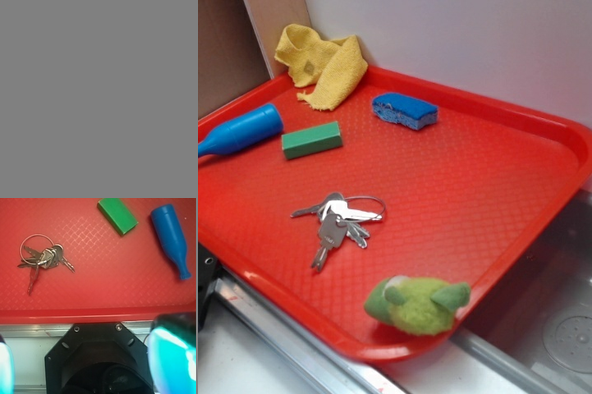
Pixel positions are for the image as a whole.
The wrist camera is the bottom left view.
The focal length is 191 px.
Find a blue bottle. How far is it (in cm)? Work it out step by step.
Position in the image: (171, 237)
Edges: (161, 247), (184, 238)
Apparent size = sqrt((184 - 161)^2 + (247 - 238)^2) = 25 px
Actual size ≈ 3.6 cm
Distance = focal length * actual size / apparent size = 191 * 3.6 / 25 = 27.5 cm
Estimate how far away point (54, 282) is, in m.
0.304
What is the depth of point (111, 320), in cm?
28.5
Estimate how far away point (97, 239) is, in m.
0.309
